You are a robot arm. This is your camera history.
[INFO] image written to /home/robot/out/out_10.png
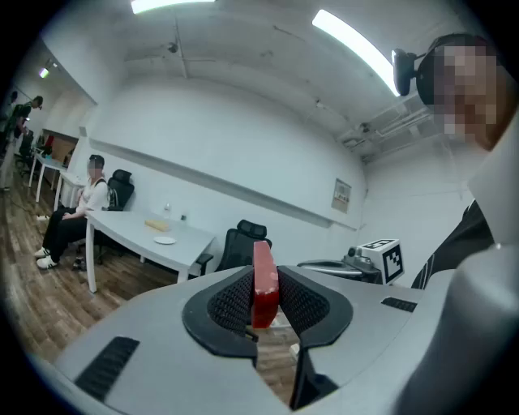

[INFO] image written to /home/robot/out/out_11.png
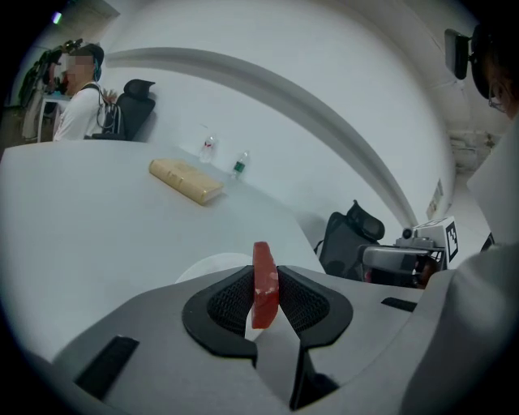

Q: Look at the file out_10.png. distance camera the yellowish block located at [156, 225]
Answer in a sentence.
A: It's 2.9ft away.
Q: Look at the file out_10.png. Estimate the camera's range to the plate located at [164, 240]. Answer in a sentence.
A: It's 2.4ft away.
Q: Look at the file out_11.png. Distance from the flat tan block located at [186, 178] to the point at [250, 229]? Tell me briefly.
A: Straight line: 0.8ft.
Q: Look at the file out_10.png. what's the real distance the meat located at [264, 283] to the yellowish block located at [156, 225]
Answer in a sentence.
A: They're about 4.1ft apart.
